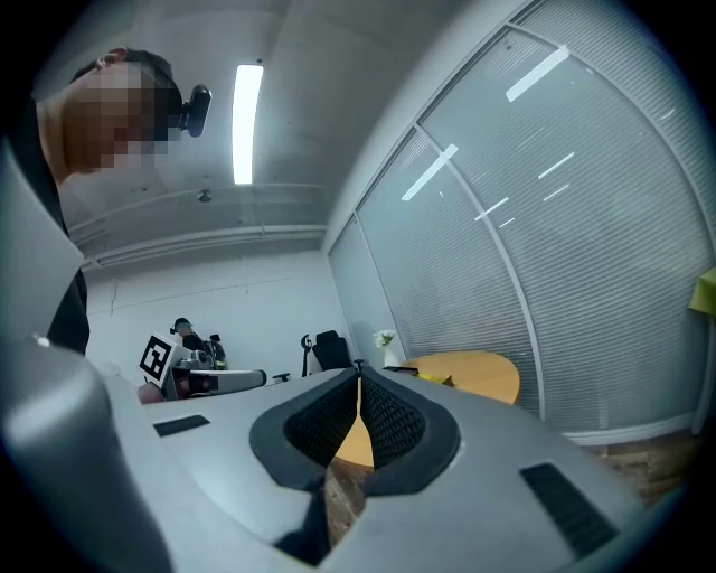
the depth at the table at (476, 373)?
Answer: 2.1 feet
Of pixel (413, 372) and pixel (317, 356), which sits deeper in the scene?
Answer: pixel (317, 356)
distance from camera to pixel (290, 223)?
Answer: 8.6 feet
